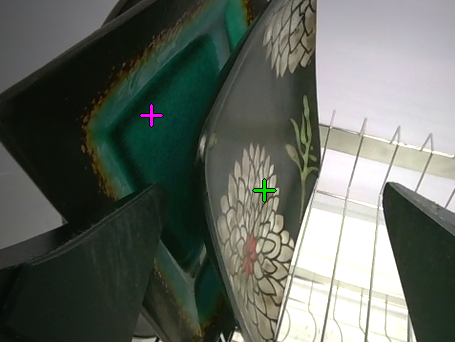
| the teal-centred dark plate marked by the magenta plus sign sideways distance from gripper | 0.05 m left. |
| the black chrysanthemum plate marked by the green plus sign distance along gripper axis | 0.04 m. |
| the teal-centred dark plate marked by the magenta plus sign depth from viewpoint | 0.17 m. |
